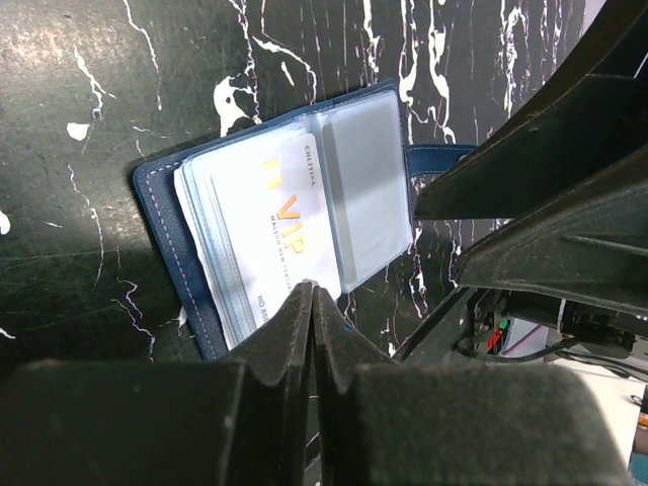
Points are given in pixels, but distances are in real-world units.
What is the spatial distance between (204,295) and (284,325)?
6.8 cm

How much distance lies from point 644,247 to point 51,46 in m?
0.194

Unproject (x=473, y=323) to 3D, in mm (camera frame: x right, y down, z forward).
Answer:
(157, 77, 397)

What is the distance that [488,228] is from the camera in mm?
389

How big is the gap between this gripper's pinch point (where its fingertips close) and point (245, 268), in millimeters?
31

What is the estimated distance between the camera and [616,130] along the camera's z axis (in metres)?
0.161

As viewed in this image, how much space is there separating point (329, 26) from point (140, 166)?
11.6cm

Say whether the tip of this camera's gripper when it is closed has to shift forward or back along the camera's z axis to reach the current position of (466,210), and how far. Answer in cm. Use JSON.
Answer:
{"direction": "forward", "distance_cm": 2.7}

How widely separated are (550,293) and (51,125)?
0.570 ft

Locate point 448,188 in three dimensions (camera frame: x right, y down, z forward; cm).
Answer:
(5.6, -2.4, 16.9)

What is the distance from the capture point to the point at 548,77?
0.443 metres

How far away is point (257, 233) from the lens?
0.163 meters

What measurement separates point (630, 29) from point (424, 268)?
191 millimetres

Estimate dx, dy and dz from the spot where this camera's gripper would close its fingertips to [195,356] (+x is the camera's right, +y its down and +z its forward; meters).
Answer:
(-0.049, 0.028, 0.016)

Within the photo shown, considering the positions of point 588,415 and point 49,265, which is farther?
point 49,265

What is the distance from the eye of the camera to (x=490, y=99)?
339 mm

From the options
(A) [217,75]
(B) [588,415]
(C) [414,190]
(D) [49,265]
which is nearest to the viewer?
(B) [588,415]

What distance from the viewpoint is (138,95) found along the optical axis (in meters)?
0.131

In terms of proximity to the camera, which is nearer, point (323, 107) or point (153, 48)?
point (153, 48)

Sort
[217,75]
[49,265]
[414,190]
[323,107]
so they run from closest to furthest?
1. [49,265]
2. [217,75]
3. [323,107]
4. [414,190]

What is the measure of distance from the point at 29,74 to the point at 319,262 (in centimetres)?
12.9

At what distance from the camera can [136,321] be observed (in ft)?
0.472

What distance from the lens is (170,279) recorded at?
5.95 inches

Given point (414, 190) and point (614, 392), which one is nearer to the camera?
point (414, 190)

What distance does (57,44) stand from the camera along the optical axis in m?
0.112

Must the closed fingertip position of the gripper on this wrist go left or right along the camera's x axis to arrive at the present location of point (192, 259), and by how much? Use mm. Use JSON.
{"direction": "left", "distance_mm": 45}

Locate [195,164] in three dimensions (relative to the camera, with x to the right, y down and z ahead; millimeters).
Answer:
(-42, -29, 139)
